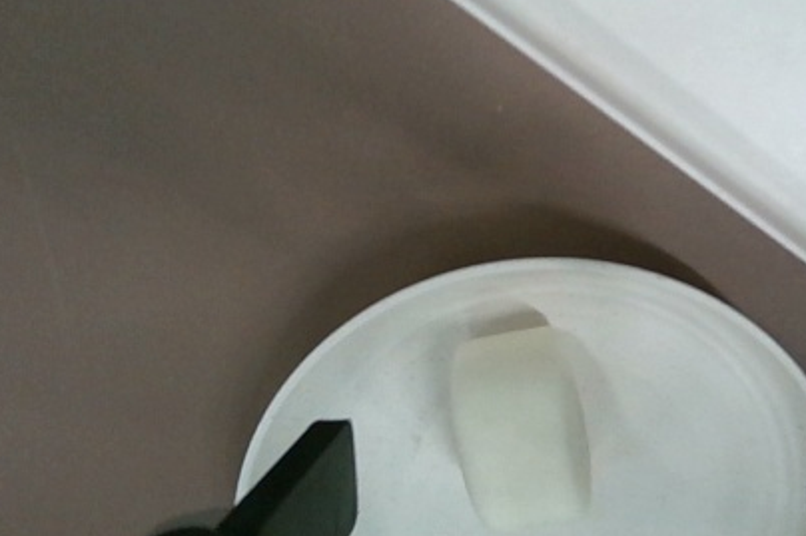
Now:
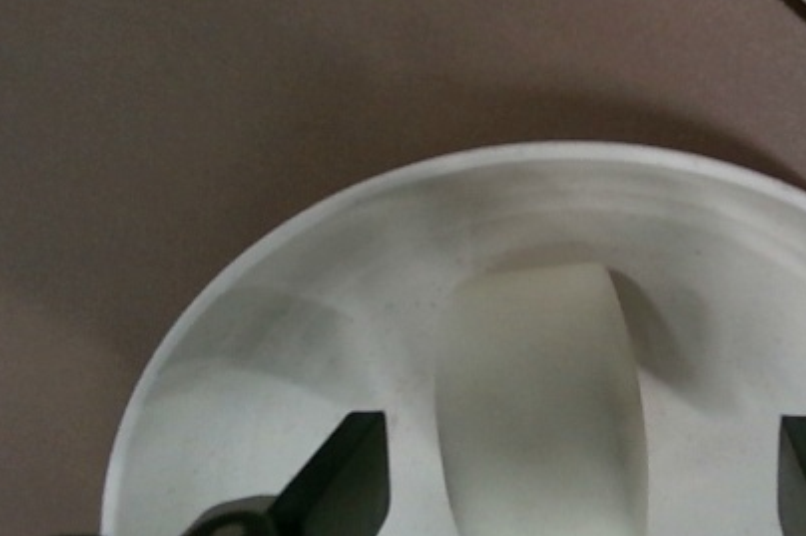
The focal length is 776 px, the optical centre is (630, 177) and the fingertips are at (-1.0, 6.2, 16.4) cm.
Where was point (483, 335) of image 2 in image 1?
[479, 379]
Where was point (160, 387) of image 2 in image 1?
[270, 433]
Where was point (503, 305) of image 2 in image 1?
[490, 359]
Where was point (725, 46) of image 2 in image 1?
[625, 182]
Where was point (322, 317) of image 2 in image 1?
[367, 374]
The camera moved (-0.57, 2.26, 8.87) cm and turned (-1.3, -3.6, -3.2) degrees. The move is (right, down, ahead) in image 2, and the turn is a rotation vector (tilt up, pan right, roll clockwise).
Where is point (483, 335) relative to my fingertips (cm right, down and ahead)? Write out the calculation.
Same point in image 1: (479, 379)
Lens distortion: small
Without the rotation = (479, 379) rotated by (1.3, 3.6, 3.2) degrees = (519, 351)
Parallax in x = 519 − 483 = 36 px
Pixels from centre = 519 − 630 = -111 px
Depth = (focal length × move right − pixels from centre × move ahead) ÷ parallax = (776 × (-0.57) − (-111) × 8.87) ÷ 36 = (-442.32 − (-984.57)) ÷ 36 = 542.25 ÷ 36 = 15.1 cm
Right of the camera = (x − centre x) × depth ÷ focal length = (483 − 630) × 15.1 ÷ 776 = -2.9 cm
Down from the camera = (y − centre y) × depth ÷ focal length = (335 − 177) × 15.1 ÷ 776 = 3.1 cm
Offset = (right, down, depth) − fingertips = (-2.9, 3.1, 15.1) − (-1.0, 6.2, 16.4) = (-1.9, -3.1, -1.3) cm
Would closing now pinch that exact spot? no
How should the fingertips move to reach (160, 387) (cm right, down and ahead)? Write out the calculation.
Same point in image 1: (270, 433)
Lens distortion: small
Without the rotation = (270, 433) rotated by (1.3, 3.6, 3.2) degrees = (317, 389)
Parallax in x = 317 − 160 = 157 px
Pixels from centre = 317 − 630 = -313 px
Depth = (focal length × move right − pixels from centre × move ahead) ÷ parallax = (776 × (-0.57) − (-313) × 8.87) ÷ 157 = (-442.32 − (-2776.31)) ÷ 157 = 2333.99 ÷ 157 = 14.9 cm
Right of the camera = (x − centre x) × depth ÷ focal length = (160 − 630) × 14.9 ÷ 776 = -9.0 cm
Down from the camera = (y − centre y) × depth ÷ focal length = (387 − 177) × 14.9 ÷ 776 = 4.0 cm
Offset = (right, down, depth) − fingertips = (-9.0, 4.0, 14.9) − (-1.0, 6.2, 16.4) = (-8.0, -2.2, -1.5) cm
Would closing now pinch that exact spot? no
